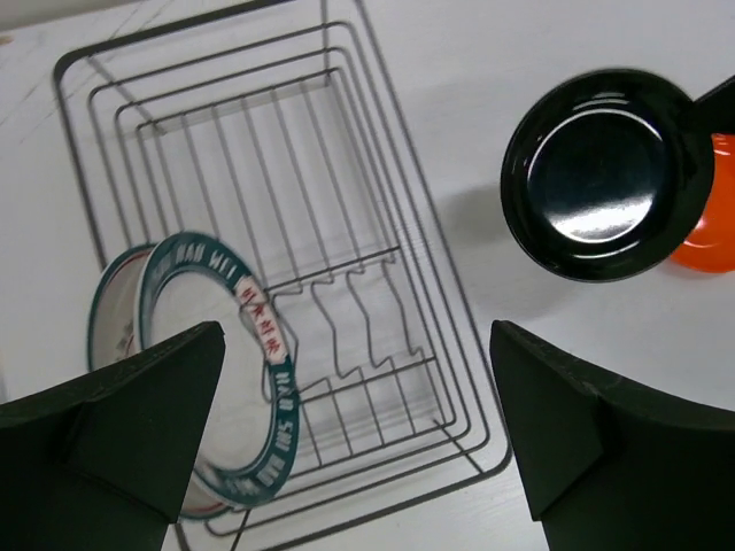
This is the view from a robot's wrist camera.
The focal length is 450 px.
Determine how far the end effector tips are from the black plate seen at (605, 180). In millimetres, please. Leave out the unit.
262
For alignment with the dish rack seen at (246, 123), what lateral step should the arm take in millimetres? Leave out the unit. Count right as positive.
-120
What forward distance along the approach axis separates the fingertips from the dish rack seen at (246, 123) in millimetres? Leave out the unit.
332
